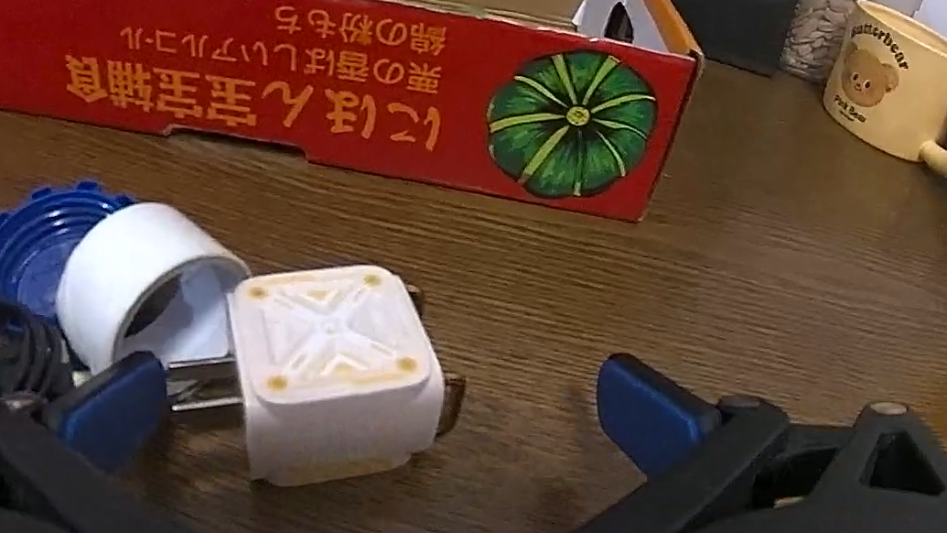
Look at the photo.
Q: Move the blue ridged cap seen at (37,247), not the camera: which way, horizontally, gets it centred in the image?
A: right
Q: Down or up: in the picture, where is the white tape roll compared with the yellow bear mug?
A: down
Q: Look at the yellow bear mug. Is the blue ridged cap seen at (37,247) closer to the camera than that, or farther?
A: closer
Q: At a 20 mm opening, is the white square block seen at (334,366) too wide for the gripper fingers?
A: Yes.
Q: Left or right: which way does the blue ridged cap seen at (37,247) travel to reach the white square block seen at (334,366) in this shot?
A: right
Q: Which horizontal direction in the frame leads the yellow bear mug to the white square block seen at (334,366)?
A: left
